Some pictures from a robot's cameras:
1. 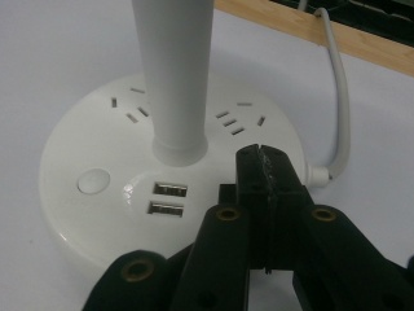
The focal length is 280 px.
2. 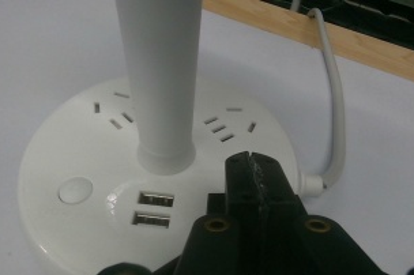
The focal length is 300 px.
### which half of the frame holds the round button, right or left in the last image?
left

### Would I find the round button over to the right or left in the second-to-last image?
left

